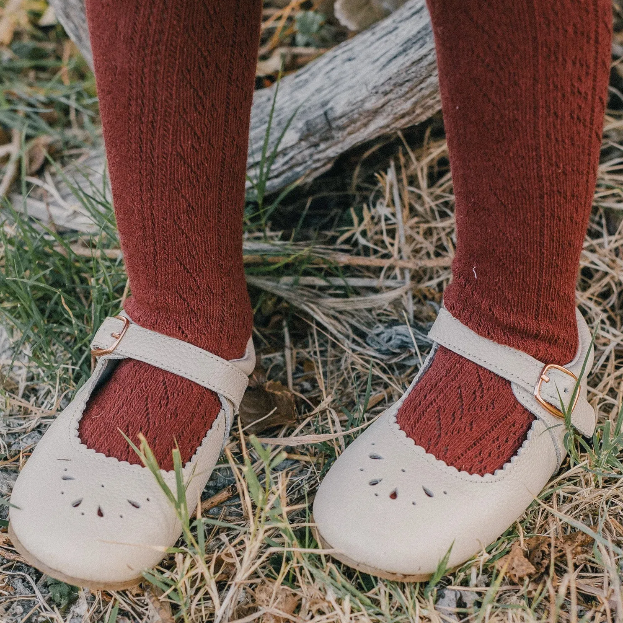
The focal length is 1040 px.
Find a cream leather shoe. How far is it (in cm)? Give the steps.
Location: (112, 492)
Edge pixels: (51, 574), (194, 346)
Size in pixels = sqrt((194 - 51)^2 + (574 - 346)^2) = 269 px
Physical size: about 10.6 cm
Depth = focal length * physical size / size in pixels = 1040 * 10.6 / 269 = 41.0 cm
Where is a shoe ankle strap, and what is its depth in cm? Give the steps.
Location: (527, 372)
Edge pixels: (434, 324), (594, 412)
Size in pixels = sqrt((594 - 434)^2 + (412 - 324)^2) = 183 px
Physical size: about 7.5 cm
Depth = focal length * physical size / size in pixels = 1040 * 7.5 / 183 = 42.6 cm
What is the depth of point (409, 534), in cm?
39.9
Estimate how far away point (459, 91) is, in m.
0.381
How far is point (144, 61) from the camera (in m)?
0.389
